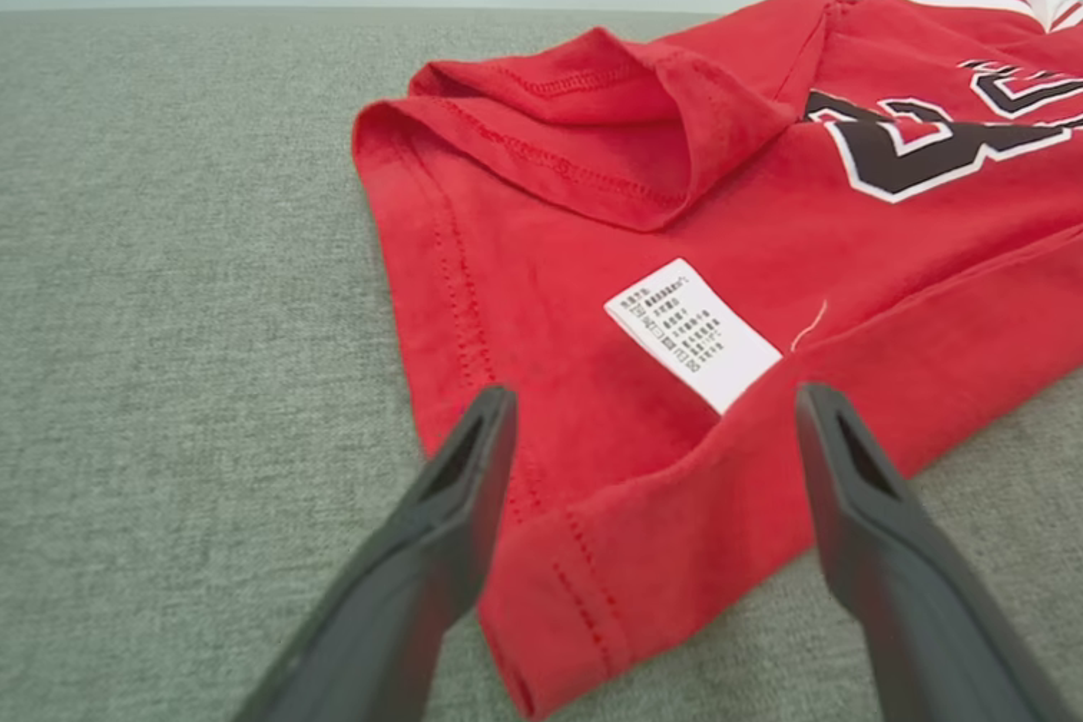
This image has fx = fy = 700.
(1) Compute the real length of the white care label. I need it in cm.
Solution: Approximately 3.1 centimetres
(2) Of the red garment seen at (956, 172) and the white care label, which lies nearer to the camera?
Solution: The white care label
